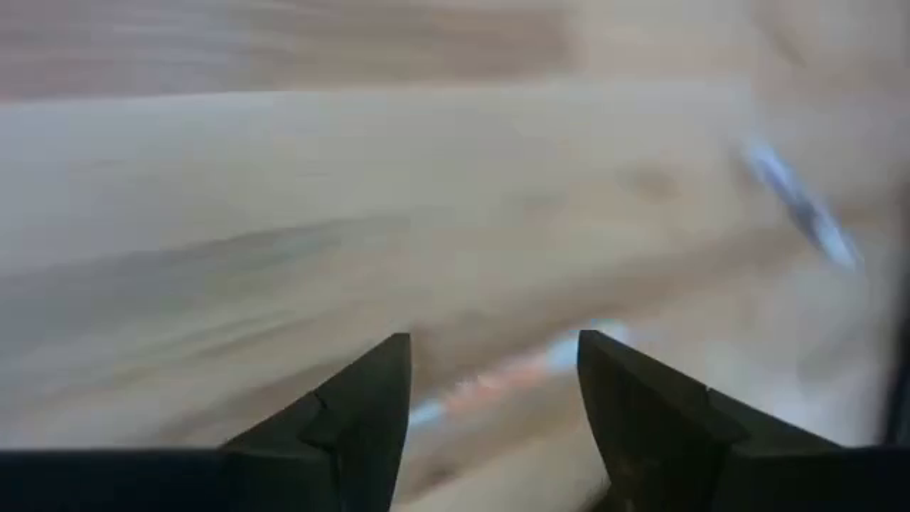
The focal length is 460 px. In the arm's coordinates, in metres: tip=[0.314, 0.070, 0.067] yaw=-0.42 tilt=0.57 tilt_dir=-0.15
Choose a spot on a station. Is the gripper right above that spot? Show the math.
Station: pixel (498, 379)
Going straight down, the gripper lands at: (376, 275)
Offset right in the image: about 0.059 m
Offset up in the image: about -0.058 m
Image right, in the arm's axes = (cos(yaw), sin(yaw)) = (cos(-0.42), sin(-0.42)) = (0.913, -0.408)
Image up, in the arm's axes = (-sin(yaw), cos(yaw)) = (0.408, 0.913)
Move = offset right * image right + offset up * image up = 0.059 * (0.913, -0.408) + (-0.058) * (0.408, 0.913) = (0.030, -0.077) m
Target = tip + move = (0.314, 0.070) + (0.030, -0.077) = (0.344, -0.007) m
Length of the move = sqrt(0.030^2 + (-0.077)^2) = 0.083 m
Lined up (within 0.02 m)? 0.083 >= 0.02, so no
